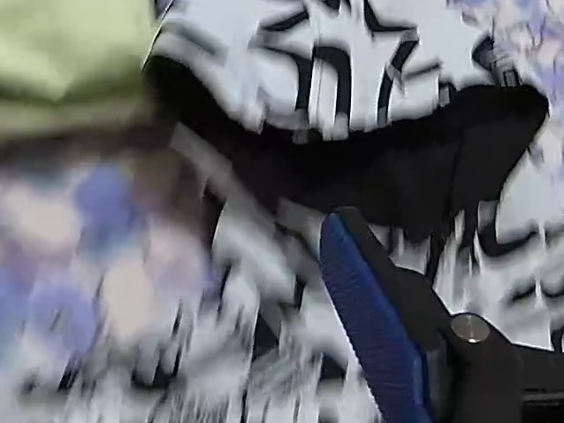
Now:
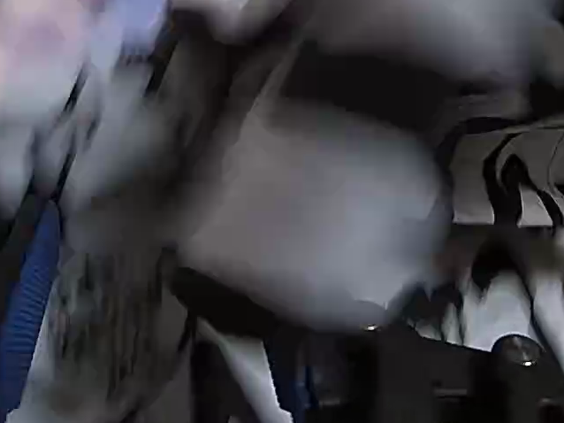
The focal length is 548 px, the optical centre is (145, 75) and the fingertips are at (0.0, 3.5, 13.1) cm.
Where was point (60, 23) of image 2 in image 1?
[185, 258]
